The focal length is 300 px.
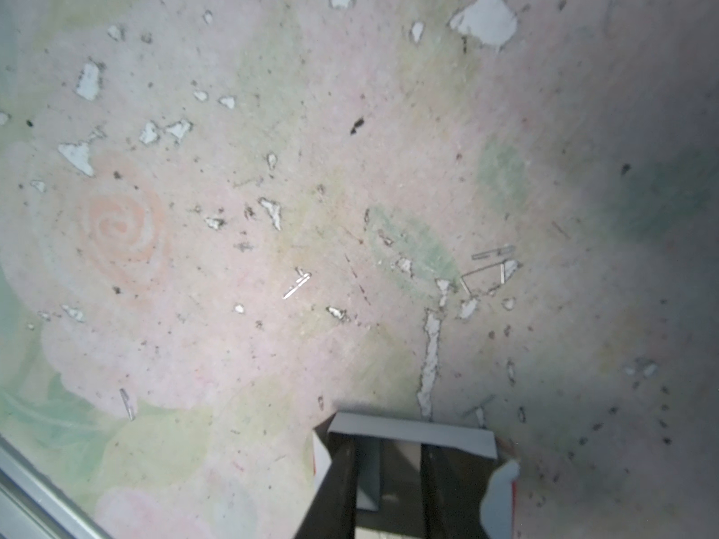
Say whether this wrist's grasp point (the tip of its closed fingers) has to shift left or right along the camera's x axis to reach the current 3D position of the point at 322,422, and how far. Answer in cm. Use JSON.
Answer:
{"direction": "left", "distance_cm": 1.9}

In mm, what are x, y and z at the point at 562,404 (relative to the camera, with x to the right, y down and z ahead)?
(61, 38, 85)

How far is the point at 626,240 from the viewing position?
77mm

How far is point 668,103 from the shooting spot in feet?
0.239

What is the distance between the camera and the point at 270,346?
0.351 feet

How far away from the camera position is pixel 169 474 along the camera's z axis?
0.405ft

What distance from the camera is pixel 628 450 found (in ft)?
0.266

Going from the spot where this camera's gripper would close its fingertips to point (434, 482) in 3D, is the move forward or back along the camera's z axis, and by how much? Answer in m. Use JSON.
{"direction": "back", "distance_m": 0.020}

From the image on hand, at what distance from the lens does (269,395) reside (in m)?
0.109

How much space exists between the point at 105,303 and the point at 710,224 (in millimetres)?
194

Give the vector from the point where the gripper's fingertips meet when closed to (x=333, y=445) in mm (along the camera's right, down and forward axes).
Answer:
(-15, -2, 3)

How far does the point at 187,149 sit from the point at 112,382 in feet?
0.294

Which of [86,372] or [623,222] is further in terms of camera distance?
[86,372]

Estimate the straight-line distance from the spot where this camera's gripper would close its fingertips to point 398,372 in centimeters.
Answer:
2.4

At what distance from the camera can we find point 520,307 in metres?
0.086

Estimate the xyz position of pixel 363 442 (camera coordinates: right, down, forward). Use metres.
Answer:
(0.002, 0.050, 0.092)

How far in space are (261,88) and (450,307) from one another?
8.6 centimetres

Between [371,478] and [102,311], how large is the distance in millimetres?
115

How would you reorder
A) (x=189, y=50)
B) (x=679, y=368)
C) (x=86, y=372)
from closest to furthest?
(x=679, y=368) → (x=189, y=50) → (x=86, y=372)

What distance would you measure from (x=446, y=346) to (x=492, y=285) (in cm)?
2.2

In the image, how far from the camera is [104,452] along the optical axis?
5.13 inches

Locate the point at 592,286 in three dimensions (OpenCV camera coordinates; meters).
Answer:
(0.066, 0.004, 0.080)

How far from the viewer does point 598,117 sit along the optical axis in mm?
77

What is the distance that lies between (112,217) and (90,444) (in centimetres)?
8.8

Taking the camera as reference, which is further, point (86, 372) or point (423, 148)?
point (86, 372)

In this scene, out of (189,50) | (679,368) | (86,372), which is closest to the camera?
(679,368)

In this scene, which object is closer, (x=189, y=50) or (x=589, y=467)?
(x=589, y=467)
